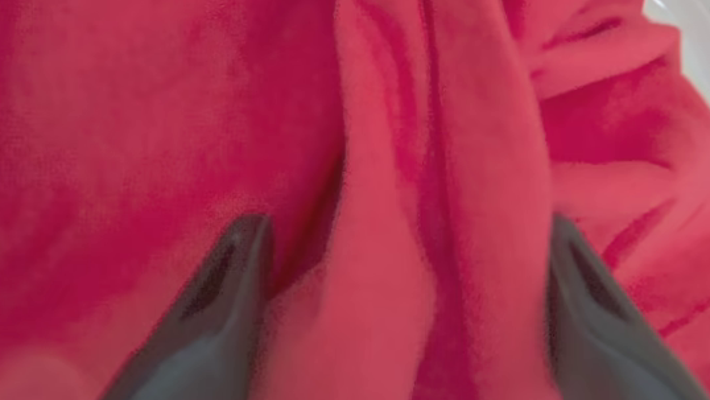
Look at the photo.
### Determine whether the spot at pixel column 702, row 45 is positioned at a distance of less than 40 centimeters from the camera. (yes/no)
Yes.

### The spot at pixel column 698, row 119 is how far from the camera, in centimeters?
12.2

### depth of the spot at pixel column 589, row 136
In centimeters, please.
12.4

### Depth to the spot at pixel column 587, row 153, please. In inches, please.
4.9

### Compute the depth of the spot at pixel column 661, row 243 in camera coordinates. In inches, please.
5.1

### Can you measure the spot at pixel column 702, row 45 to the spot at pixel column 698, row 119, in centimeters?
8.9

